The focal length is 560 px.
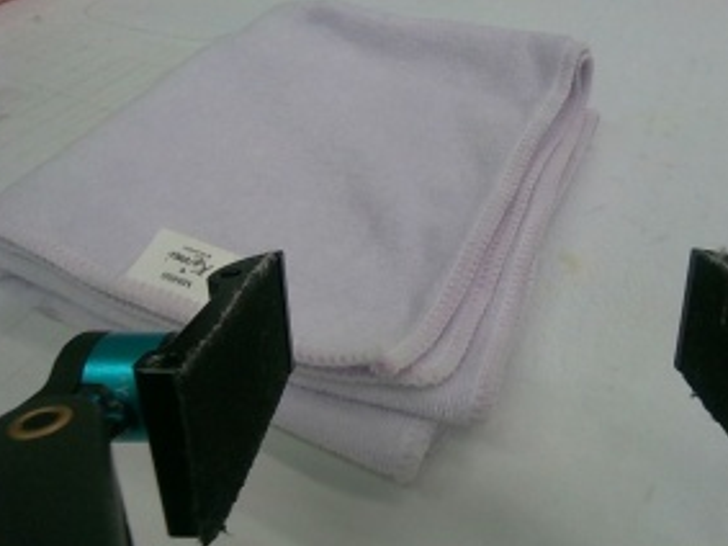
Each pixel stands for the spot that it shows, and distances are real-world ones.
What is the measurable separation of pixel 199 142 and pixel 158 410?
154mm

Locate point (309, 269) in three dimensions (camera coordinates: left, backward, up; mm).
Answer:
(15, -168, 1)

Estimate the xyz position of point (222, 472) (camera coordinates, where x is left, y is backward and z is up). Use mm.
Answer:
(19, -78, -27)

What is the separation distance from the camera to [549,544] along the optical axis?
0.449 feet

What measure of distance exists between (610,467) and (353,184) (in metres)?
0.118

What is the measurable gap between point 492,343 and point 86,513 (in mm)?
117

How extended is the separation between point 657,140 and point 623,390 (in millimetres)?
135

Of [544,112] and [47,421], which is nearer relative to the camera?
[47,421]

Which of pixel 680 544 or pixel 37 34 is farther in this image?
pixel 37 34

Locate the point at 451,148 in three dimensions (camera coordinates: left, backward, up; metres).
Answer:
(-0.032, -0.202, 0.046)

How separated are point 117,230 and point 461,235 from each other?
10.5 cm

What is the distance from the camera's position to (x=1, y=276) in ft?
0.680

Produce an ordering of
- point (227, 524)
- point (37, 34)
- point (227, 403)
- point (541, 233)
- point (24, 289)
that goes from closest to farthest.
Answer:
point (227, 403)
point (227, 524)
point (541, 233)
point (24, 289)
point (37, 34)

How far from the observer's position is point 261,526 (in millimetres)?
152

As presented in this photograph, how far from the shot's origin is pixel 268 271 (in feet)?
0.315

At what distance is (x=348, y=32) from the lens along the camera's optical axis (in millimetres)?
251

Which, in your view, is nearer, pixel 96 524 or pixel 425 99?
pixel 96 524

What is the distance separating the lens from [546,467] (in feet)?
0.492

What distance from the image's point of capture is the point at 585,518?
0.139 metres

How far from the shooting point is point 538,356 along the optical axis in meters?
0.173

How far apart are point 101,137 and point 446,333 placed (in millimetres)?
143

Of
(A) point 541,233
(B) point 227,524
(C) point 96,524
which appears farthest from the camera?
(A) point 541,233

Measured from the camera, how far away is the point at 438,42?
23.6 cm
